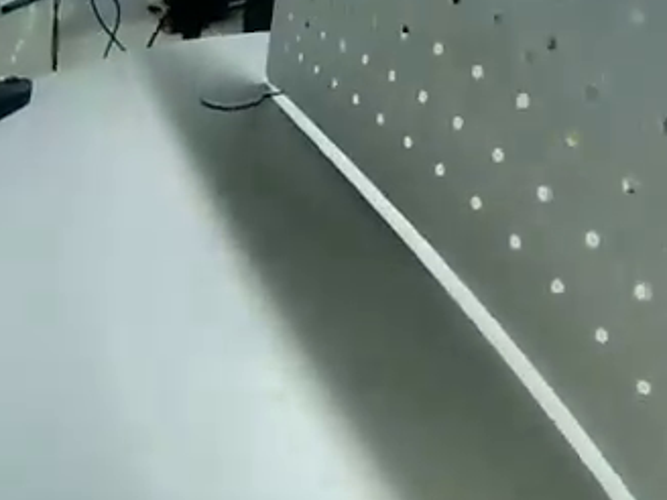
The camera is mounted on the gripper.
What's the camera's distance to the spot at (202, 314)? Use a full sentence.
=> Looking through the camera, the spot at (202, 314) is about 7.0 inches away.
Does the spot at (202, 340) lie farther from the camera than the spot at (578, 120)? True or false?
=> True.
Distance to the spot at (383, 9) exceeds distance to the spot at (501, 232) by how much? Use a full sentence.
=> Relative to the camera, the spot at (383, 9) is deeper than the spot at (501, 232) by 1.1 inches.
Is the spot at (523, 269) at less than 4 inches from the camera? True or false?
=> False.
The spot at (558, 413) is how far from the camera? Use a full sentence.
=> Along the camera's viewing axis, the spot at (558, 413) is 6.3 inches out.
